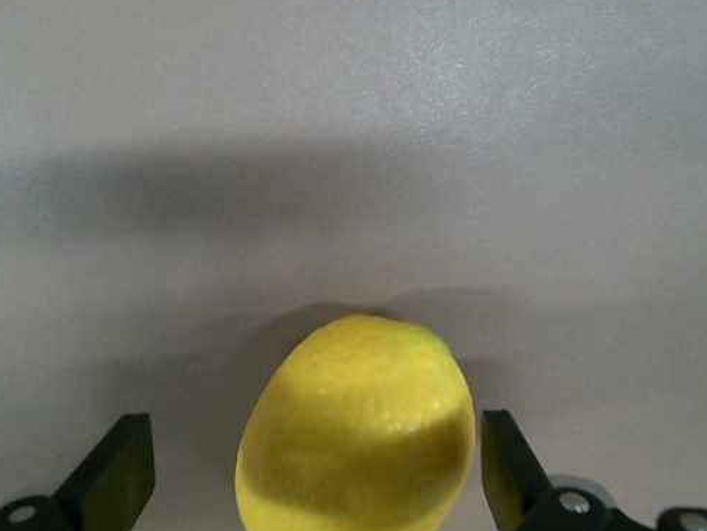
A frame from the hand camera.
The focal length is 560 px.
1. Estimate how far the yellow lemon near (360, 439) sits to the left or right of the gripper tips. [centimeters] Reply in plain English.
For the fingers to line up with the yellow lemon near (360, 439), the hand should shift 1.2 centimeters to the right.
